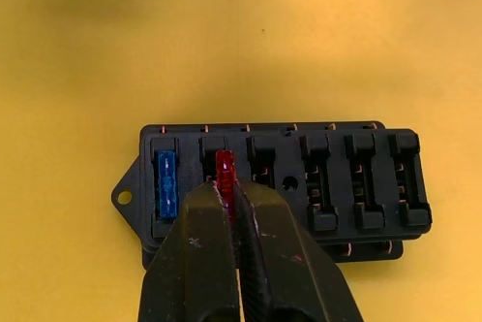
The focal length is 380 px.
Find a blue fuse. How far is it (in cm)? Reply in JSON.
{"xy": [165, 185], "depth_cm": 11.7}
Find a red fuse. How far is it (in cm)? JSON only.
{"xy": [223, 169], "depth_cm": 11.4}
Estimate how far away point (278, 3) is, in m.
0.16
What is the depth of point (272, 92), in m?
0.15
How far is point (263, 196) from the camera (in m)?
0.09
